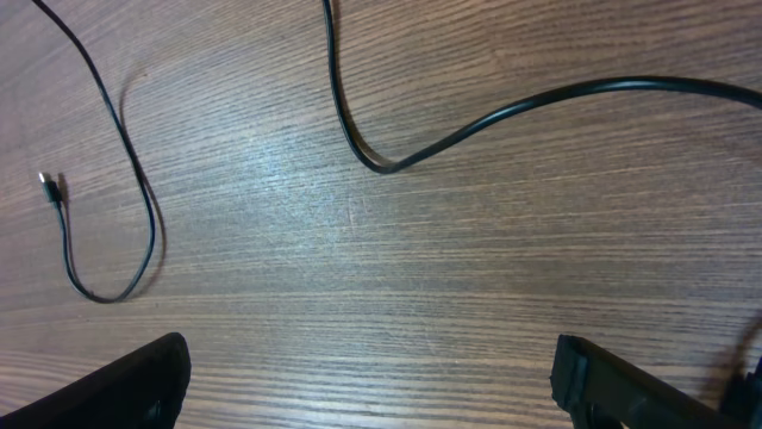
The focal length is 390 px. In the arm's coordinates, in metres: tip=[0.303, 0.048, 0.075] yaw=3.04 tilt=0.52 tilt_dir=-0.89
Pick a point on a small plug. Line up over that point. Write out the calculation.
Small plug: pixel (49, 184)
Spot straight below the gripper: (450, 278)
Gap right in the image ≈ -0.309 m
Gap up in the image ≈ 0.043 m
Image right, in the arm's axes = (cos(yaw), sin(yaw)) = (cos(3.04), sin(3.04)) = (-0.995, 0.101)
Image up, in the arm's axes = (-sin(yaw), cos(yaw)) = (-0.101, -0.995)
Move = gap right × image right + gap up × image up = -0.309 × (-0.995, 0.101) + 0.043 × (-0.101, -0.995) = (0.303, -0.074) m
Goal = tip + move = (0.303, 0.048) + (0.303, -0.074) = (0.606, -0.026) m
Length of the move = √(0.303² + (-0.074)²) = 0.312 m
Lined up to begin with (within 0.02 m)? 0.312 ≥ 0.02, so no
